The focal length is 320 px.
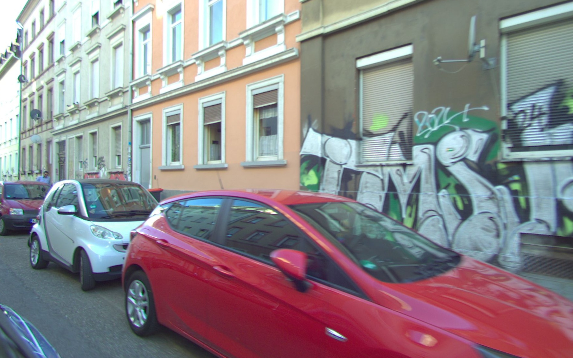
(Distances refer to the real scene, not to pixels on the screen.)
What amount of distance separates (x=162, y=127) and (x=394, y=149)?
8301 mm

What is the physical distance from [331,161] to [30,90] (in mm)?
28290

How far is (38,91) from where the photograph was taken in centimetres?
2271

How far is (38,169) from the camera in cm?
2298

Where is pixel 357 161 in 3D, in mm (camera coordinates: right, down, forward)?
(1403, -341, 6350)

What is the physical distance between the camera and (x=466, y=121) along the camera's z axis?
5.12m

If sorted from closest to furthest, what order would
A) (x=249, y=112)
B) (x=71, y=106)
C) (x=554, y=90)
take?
(x=554, y=90) → (x=249, y=112) → (x=71, y=106)

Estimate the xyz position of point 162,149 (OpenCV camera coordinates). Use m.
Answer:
(-4.33, -1.02, 11.25)

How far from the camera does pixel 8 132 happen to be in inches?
1194

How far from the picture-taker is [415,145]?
18.8ft

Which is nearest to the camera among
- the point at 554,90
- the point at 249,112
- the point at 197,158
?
the point at 554,90

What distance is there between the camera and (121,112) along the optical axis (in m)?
13.3

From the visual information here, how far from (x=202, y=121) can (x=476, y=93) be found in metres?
7.31

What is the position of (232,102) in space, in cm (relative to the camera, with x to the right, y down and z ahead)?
(-149, -204, 885)

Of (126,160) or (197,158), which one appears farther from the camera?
(126,160)

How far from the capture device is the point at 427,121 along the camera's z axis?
5442 millimetres

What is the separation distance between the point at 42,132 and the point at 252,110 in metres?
21.1

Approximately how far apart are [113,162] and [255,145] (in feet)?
29.9

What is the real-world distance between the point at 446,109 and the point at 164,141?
9.09 meters

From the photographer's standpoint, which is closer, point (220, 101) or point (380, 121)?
point (380, 121)

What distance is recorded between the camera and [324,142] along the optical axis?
268 inches

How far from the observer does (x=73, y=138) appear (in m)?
17.7

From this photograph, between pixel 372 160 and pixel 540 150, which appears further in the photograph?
pixel 372 160
